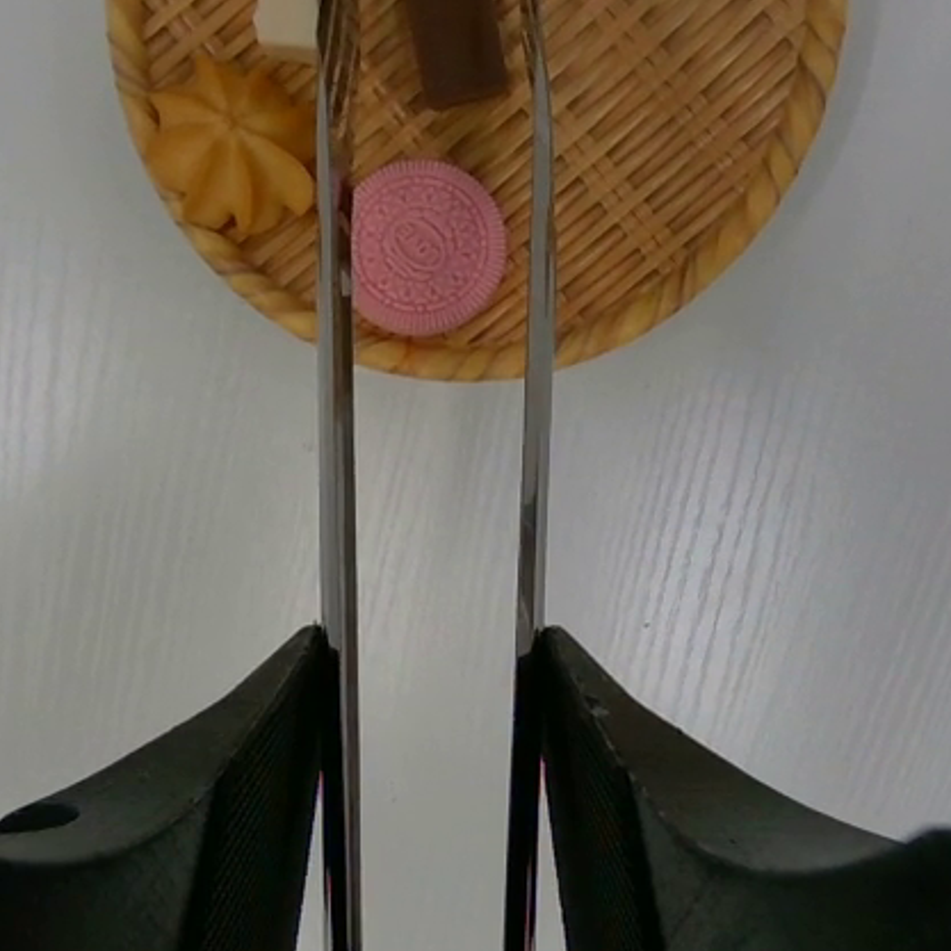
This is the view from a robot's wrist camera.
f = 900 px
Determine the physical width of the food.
3.9 cm
